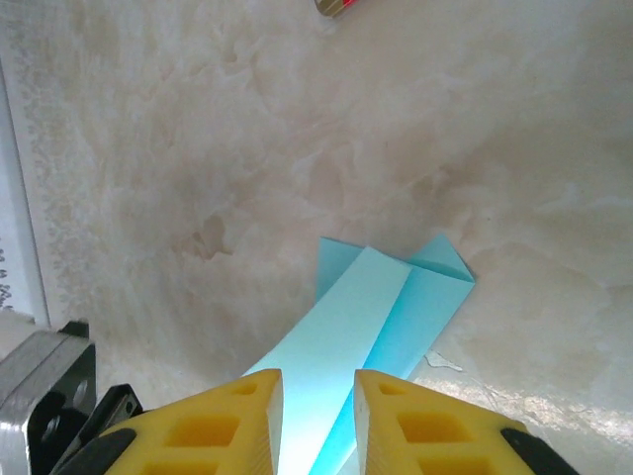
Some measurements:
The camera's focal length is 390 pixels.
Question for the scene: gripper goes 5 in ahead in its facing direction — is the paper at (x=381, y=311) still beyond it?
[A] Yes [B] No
B
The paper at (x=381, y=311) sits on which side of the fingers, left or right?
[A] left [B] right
B
